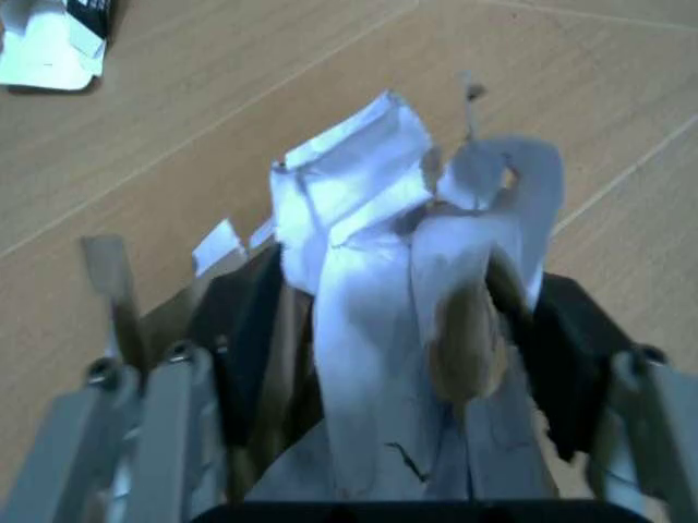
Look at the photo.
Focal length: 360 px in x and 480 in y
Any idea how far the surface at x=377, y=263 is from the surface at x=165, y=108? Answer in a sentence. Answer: That's roughly 0.163 m.
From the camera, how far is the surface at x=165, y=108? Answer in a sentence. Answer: It's 0.213 m away.
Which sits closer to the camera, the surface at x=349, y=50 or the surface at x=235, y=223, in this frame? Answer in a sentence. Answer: The surface at x=235, y=223 is in front.
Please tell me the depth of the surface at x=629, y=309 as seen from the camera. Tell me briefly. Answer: About 0.152 m from the camera.
